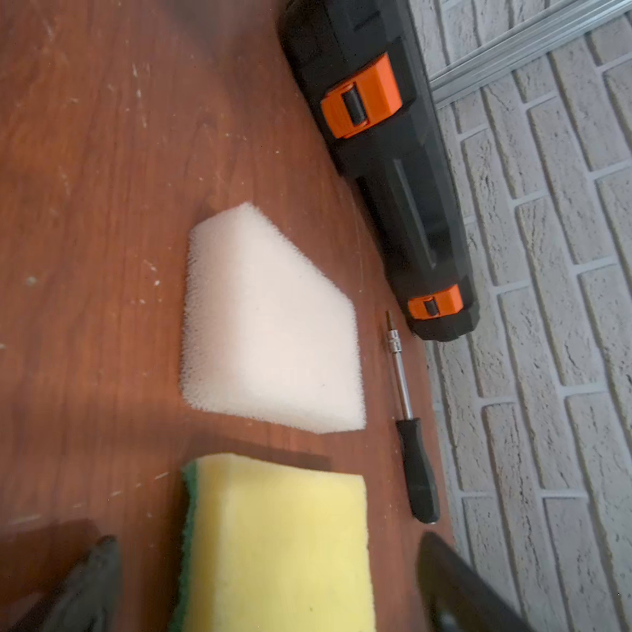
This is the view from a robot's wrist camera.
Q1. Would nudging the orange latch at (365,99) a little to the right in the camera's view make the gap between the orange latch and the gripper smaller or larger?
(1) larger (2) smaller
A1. 1

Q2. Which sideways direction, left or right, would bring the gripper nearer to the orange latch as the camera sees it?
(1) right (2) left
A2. 1

